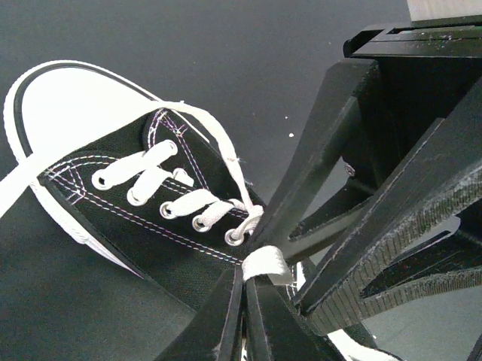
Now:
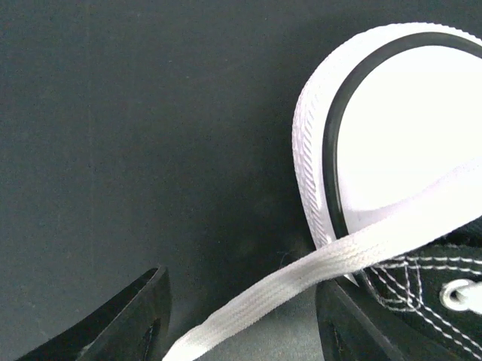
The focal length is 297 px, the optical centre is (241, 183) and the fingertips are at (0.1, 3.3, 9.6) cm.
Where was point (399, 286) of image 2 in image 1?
[70, 183]
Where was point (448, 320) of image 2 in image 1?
[104, 199]
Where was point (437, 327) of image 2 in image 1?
[99, 204]
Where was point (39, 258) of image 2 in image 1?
out of view
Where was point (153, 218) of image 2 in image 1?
out of view
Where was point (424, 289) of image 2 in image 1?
[83, 181]
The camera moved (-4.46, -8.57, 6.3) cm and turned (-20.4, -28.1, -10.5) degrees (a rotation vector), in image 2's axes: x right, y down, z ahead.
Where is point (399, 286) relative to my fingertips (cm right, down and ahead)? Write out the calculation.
Same point in image 1: (70, 183)
Lens distortion: small
Without the rotation = (70, 183) rotated by (20.4, 28.1, 10.5) degrees = (238, 62)
Parallax in y = 62 - 286 = -224 px
Pixels from centre = 62 - 183 = -121 px
Depth = (focal length · move down - pixels from centre · move ahead) / parallax = (297 · (-8.57) - (-121) · 6.3) / (-224) = (-2545.29 - (-762.3)) / (-224) = -1782.99 / (-224) = 8.0 cm
Right of the camera = (x - centre x) · depth / focal length = (399 - 241) · 8.0 / 297 = 4.3 cm
Down from the camera = (y - centre y) · depth / focal length = (286 - 183) · 8.0 / 297 = 2.8 cm
Offset = (right, down, depth) - fingertips = (4.3, 2.8, 8.0) - (0.1, 3.3, 9.6) = (4.2, -0.5, -1.6) cm
Would the fingertips close on that exact spot? maybe
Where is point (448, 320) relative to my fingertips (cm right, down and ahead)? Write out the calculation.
Same point in image 1: (104, 199)
Lens distortion: small
Without the rotation = (104, 199) rotated by (20.4, 28.1, 10.5) degrees = (265, 81)
Parallax in y = 81 - 320 = -239 px
Pixels from centre = 81 - 183 = -102 px
Depth = (focal length · move down - pixels from centre · move ahead) / parallax = (297 · (-8.57) - (-102) · 6.3) / (-239) = (-2545.29 - (-642.6)) / (-239) = -1902.69 / (-239) = 8.0 cm
Right of the camera ≈ 5.7 cm
Down from the camera ≈ 3.8 cm
Offset = (right, down, depth) - fingertips = (5.7, 3.8, 8.0) - (0.1, 3.3, 9.6) = (5.6, 0.5, -1.6) cm
Would the fingertips close on that exact spot? no
